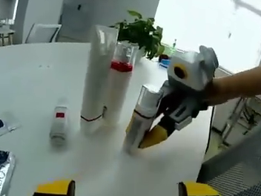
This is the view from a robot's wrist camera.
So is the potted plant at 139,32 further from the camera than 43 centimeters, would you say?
Yes.
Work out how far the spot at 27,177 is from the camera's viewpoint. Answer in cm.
15.6 centimeters.
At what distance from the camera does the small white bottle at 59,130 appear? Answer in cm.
22.4 centimeters.
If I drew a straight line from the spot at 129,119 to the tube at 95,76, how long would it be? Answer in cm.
16.9 centimeters.
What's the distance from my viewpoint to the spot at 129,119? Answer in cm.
36.8 centimeters.
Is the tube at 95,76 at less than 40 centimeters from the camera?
Yes.
